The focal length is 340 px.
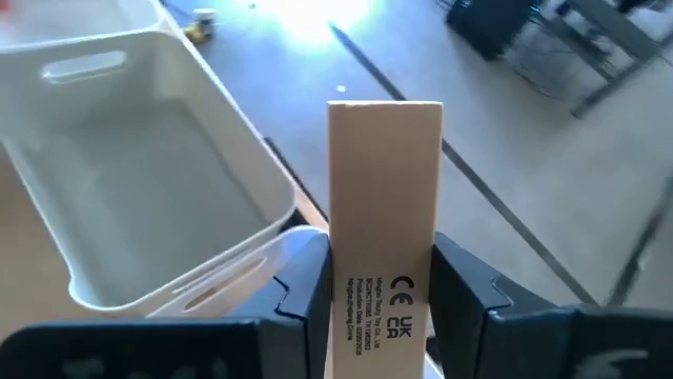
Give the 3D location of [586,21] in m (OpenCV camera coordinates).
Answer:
(1.752, -1.216, 2.428)

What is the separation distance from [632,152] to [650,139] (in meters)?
0.391

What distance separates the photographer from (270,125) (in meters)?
1.468

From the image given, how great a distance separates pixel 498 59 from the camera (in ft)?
8.256

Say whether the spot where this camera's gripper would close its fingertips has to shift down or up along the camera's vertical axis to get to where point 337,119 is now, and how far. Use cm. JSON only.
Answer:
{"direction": "up", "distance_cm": 3.7}

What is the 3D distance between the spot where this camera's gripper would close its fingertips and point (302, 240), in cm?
13.6

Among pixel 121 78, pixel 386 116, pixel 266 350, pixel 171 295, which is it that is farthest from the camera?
pixel 121 78

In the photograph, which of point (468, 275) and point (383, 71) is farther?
point (383, 71)

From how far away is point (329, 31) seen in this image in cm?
199.1

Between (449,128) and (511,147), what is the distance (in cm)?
42.7

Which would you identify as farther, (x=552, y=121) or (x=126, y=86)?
(x=552, y=121)

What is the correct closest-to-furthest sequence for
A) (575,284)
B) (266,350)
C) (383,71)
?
(266,350), (575,284), (383,71)

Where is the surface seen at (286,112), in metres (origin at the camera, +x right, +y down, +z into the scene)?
(-0.253, -0.354, 1.539)

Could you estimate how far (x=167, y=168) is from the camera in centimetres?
30.5

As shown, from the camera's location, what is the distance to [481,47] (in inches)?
96.66

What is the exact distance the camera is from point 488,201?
1695 mm

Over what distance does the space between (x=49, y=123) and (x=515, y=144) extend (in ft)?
7.161

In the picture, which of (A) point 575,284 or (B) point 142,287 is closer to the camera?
(B) point 142,287

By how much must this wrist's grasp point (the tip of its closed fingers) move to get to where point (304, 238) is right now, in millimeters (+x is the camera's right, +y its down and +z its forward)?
(-37, 14, 128)

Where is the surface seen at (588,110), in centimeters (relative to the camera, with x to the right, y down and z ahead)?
(180.6, -59.3, 248.4)

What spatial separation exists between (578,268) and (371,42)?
167.5 centimetres

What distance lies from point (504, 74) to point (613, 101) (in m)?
1.160

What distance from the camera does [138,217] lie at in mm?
278

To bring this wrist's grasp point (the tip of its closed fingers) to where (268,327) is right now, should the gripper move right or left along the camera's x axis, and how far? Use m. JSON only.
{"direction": "left", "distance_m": 0.020}

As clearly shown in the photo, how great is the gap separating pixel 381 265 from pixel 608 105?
3.469 m

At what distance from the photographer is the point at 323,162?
145.9 cm

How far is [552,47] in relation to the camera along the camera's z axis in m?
2.686
